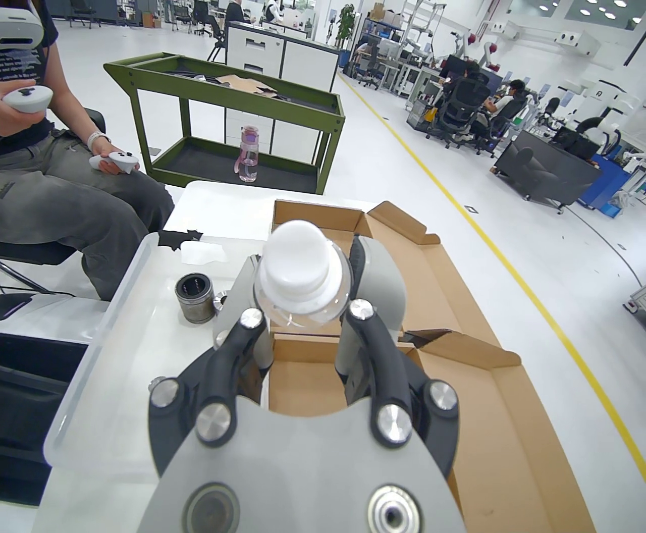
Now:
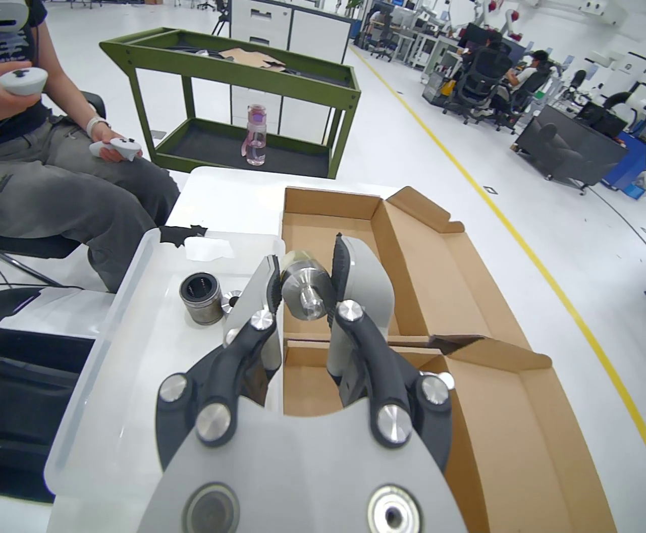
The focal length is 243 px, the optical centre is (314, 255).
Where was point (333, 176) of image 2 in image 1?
[320, 193]
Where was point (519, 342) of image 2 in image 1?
[488, 340]
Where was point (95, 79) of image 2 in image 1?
[93, 95]
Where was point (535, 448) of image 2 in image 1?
[507, 438]
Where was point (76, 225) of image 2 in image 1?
[74, 233]
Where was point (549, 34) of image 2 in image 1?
[526, 64]
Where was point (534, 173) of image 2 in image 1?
[513, 193]
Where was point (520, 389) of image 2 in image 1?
[491, 385]
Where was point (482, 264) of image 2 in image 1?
[456, 272]
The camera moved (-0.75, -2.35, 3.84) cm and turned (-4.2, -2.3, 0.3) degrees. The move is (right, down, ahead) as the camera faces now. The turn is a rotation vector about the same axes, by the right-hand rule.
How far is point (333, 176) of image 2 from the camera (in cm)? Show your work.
Match in image 1: (320, 193)
Lens distortion: small
With the camera's turn undone = (320, 193) rotated by (4.2, 2.3, -0.3) degrees = (330, 173)
Disparity in x = 330 - 333 = -3 px, too small to triangulate
Estimated depth ~ 84.4 cm
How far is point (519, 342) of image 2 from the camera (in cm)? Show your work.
Match in image 1: (488, 340)
Lens distortion: too large to triangulate
Estimated depth ~ 42.8 cm
